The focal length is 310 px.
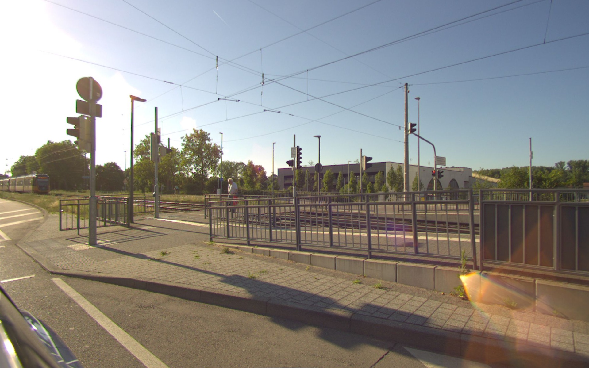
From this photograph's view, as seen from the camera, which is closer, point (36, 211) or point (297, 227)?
point (297, 227)

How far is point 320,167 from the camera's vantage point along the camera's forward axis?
19.7 m

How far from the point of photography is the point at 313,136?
1939 centimetres

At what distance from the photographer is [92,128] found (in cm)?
744

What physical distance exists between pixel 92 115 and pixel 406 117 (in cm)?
2928

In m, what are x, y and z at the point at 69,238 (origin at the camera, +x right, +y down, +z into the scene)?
(-6.08, 1.49, 8.44)

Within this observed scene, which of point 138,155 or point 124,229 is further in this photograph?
point 138,155

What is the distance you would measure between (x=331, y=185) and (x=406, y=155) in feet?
102

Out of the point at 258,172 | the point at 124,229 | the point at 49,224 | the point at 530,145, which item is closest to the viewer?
the point at 124,229

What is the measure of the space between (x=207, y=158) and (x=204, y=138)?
11.4 ft

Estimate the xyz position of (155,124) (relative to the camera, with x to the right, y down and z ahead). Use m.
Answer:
(-5.61, -2.35, 12.76)

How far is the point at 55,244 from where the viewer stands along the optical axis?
764 cm

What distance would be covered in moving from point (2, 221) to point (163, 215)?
6.81 meters

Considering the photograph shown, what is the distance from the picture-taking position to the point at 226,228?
9.64 m

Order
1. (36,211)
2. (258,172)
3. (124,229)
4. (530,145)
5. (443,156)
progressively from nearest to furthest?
(124,229) < (530,145) < (36,211) < (443,156) < (258,172)

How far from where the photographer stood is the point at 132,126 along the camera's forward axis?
37.1ft

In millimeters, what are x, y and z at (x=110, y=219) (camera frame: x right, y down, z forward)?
(-6453, 1264, 11033)

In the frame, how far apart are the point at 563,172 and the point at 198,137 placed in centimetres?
4884

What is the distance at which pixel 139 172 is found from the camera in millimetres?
67544

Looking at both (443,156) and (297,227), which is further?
(443,156)

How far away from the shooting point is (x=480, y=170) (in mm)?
45764

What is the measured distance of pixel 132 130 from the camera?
1132 centimetres

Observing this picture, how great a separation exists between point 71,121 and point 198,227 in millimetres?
4533
